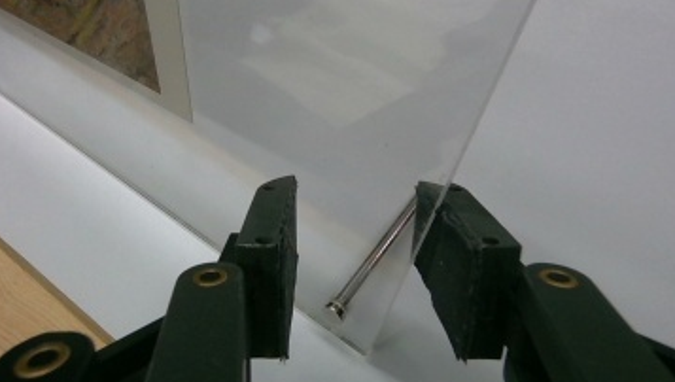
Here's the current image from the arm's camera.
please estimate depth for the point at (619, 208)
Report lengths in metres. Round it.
0.16 m.
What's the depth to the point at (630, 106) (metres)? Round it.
0.20 m.
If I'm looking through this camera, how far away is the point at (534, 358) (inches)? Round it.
3 in.
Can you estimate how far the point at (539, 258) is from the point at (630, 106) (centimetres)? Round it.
10 cm.
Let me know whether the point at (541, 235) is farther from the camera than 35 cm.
No.
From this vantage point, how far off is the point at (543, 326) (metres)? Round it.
0.06 m.
